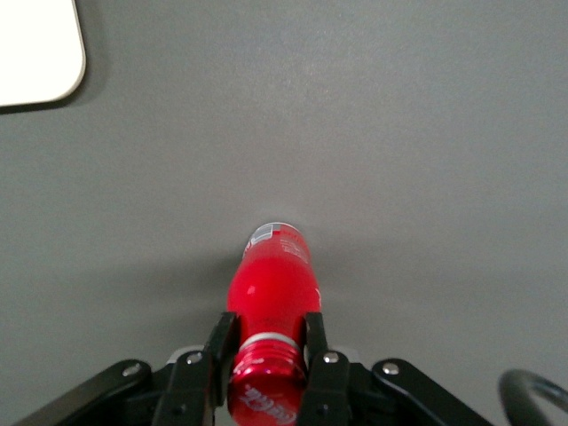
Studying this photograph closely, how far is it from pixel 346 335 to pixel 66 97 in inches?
11.90

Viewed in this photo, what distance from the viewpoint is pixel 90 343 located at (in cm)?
29.2

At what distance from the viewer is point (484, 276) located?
0.304 meters

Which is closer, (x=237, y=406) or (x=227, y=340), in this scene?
(x=237, y=406)

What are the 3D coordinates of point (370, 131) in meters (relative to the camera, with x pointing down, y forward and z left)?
(-0.067, 0.280, -0.068)

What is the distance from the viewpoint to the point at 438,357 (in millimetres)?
313

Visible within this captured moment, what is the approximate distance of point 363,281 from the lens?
298 millimetres

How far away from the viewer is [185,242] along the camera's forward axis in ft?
0.934

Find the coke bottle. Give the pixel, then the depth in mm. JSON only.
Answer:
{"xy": [271, 297], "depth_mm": 141}

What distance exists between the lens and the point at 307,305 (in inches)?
5.83

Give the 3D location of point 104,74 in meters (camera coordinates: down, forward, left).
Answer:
(-0.108, 0.262, 0.142)

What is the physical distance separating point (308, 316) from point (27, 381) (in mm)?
296

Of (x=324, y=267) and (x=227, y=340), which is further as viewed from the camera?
(x=324, y=267)

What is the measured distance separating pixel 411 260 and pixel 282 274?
0.585 feet

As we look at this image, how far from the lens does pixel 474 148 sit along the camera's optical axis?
0.287 metres

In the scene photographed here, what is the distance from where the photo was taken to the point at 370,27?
26.8 cm

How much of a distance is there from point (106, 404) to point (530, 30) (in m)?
0.366

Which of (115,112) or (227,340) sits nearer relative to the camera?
(227,340)
